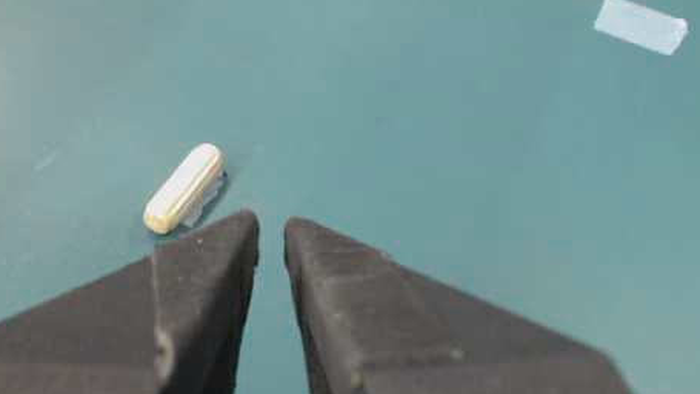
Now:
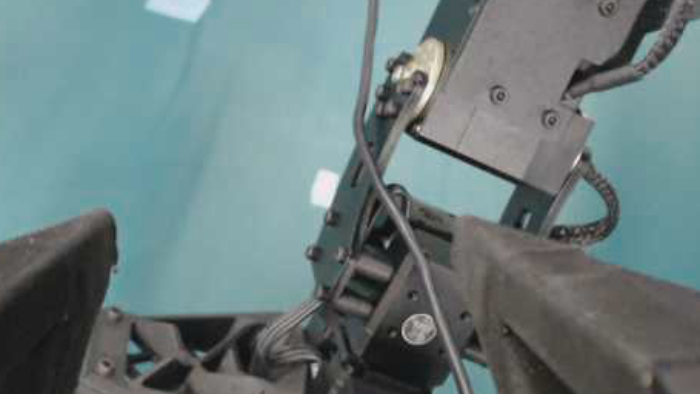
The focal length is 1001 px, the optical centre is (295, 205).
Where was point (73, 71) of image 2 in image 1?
[492, 103]
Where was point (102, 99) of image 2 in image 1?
[540, 148]
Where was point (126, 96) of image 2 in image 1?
[578, 148]
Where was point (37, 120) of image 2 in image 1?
[440, 168]
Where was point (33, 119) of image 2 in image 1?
[432, 165]
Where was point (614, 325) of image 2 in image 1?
on the gripper
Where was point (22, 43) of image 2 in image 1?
[414, 55]
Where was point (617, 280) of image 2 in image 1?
on the gripper
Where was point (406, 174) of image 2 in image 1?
out of view
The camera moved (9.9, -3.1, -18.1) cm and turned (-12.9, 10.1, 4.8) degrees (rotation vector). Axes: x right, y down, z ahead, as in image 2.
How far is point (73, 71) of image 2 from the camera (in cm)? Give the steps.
Same point in image 1: (492, 103)
Lens distortion: small
Corrected for the turn = (492, 103) rotated by (12.9, -10.1, -4.8) degrees = (299, -140)
Parallax in x = 299 - 73 = 226 px
Pixels from centre = 299 - 295 = 4 px
Depth = (focal length * move right - pixels from centre * move ahead) / parallax = (1001 * 9.9 - 4 * (-18.1)) / 226 = (9909.9 - (-72.4)) / 226 = 9982.3 / 226 = 44.2 cm
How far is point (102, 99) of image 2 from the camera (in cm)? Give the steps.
Same point in image 1: (540, 148)
Lens distortion: small
Corrected for the turn = (540, 148) rotated by (12.9, -10.1, -4.8) degrees = (349, -94)
Parallax in x = 349 - 102 = 247 px
Pixels from centre = 349 - 295 = 54 px
Depth = (focal length * move right - pixels from centre * move ahead) / parallax = (1001 * 9.9 - 54 * (-18.1)) / 247 = (9909.9 - (-977.4)) / 247 = 10887.3 / 247 = 44.1 cm
